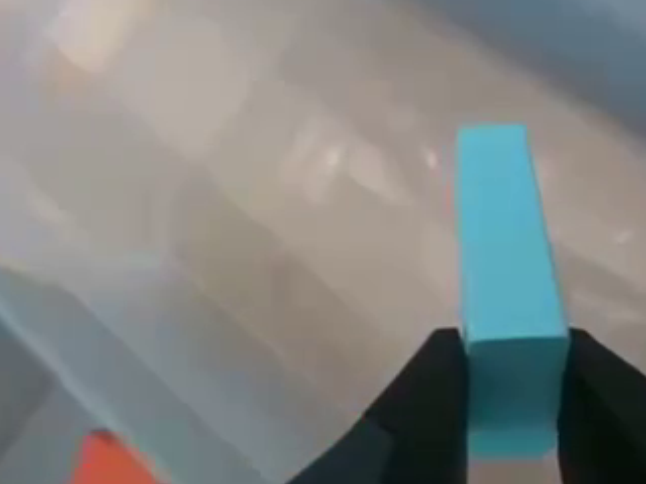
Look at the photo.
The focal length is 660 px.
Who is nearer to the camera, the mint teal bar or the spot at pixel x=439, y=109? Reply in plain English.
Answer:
Depth-wise, of the mint teal bar and the spot at pixel x=439, y=109, the nearer is the mint teal bar.
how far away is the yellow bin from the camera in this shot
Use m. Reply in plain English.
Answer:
The camera can't see the yellow bin from here.
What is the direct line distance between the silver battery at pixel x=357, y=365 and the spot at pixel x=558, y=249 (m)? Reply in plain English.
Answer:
There isn't a silver battery in this view.
